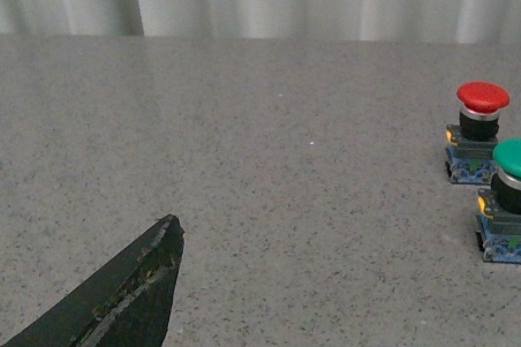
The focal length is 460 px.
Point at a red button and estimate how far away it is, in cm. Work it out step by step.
Pixel: (481, 96)
Endpoints: (459, 97), (508, 97)
Span in the image = 508 − 459 = 49 px
True span ≈ 3.5 cm
Depth = focal length × true span / span in the image = 460 × 3.5 / 49 = 32.9 cm
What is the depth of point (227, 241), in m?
0.305
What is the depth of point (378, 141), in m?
0.421
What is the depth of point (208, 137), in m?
0.419
